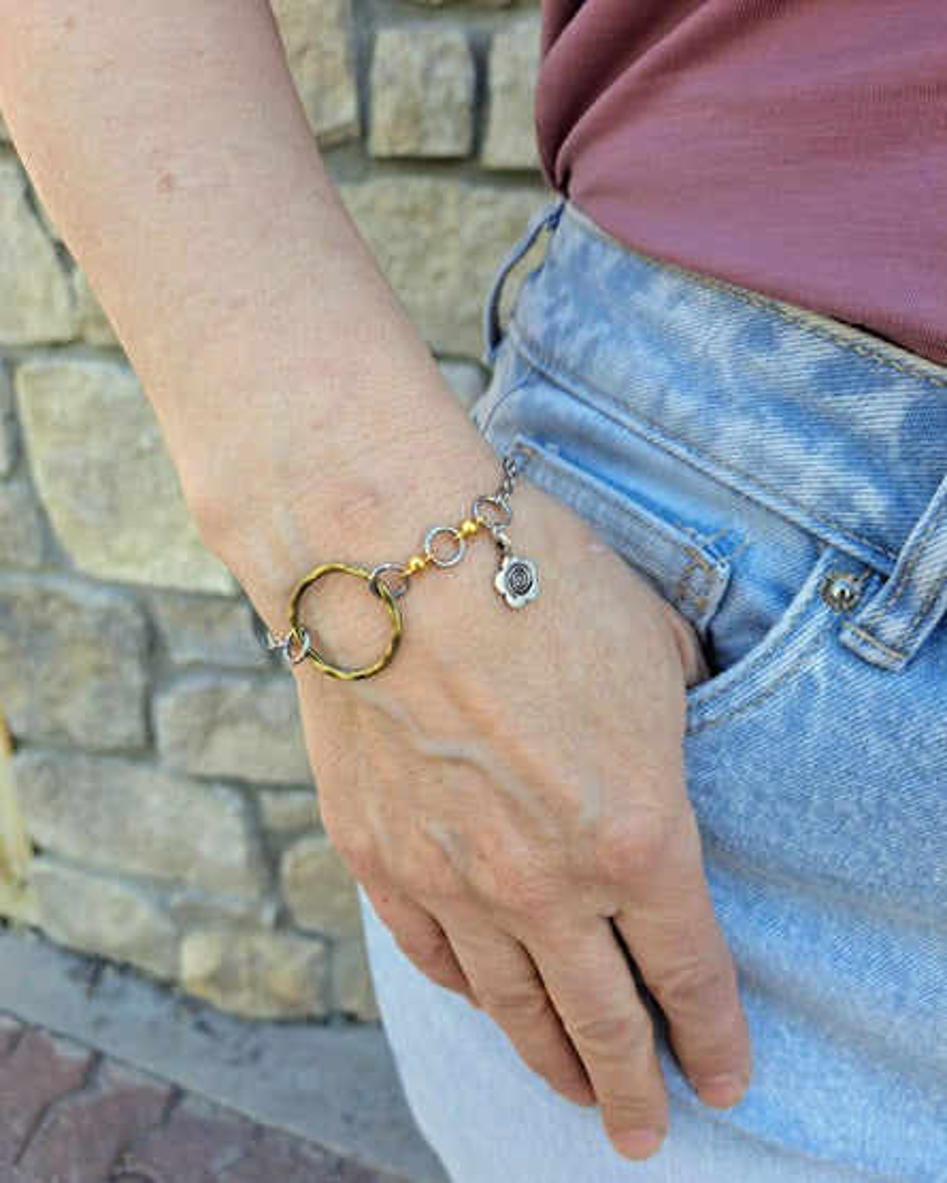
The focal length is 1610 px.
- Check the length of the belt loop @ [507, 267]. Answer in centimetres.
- ~5.4 centimeters.
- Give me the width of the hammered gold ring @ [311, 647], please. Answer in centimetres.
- ~2.8 centimeters.
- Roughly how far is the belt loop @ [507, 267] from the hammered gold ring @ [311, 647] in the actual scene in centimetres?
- ~17.3 centimeters.
